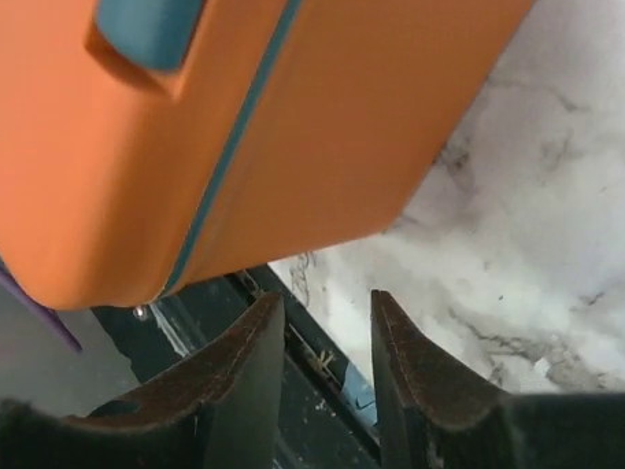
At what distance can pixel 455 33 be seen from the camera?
0.17 m

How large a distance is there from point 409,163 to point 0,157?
13.5 centimetres

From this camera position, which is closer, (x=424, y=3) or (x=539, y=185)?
(x=424, y=3)

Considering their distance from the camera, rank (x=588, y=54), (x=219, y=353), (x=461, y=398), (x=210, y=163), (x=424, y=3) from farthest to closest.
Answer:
(x=588, y=54) > (x=424, y=3) > (x=210, y=163) > (x=219, y=353) > (x=461, y=398)

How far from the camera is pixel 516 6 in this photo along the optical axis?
18.5cm

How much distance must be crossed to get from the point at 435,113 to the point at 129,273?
122mm

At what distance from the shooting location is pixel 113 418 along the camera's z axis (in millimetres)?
70

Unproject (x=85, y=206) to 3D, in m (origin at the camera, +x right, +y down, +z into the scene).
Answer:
(-0.048, -0.006, 0.117)

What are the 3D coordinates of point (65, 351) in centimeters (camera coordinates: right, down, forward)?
(-20.2, 9.6, 45.3)

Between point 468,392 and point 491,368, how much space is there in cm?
16.2

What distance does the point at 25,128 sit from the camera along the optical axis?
0.13 meters

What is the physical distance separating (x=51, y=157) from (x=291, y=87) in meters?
0.06

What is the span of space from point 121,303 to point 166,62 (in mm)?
64

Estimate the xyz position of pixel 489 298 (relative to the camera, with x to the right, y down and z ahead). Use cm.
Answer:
(7.5, 2.7, 22.2)

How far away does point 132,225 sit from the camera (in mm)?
122

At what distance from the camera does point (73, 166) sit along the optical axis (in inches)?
4.56

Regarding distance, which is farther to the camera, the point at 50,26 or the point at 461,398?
the point at 50,26

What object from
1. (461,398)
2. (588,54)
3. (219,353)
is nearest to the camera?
(461,398)

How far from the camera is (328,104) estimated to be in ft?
0.47

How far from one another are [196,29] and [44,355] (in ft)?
1.48

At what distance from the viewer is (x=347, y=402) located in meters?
0.29

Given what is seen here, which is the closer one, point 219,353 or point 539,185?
point 219,353

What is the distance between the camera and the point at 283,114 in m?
0.13
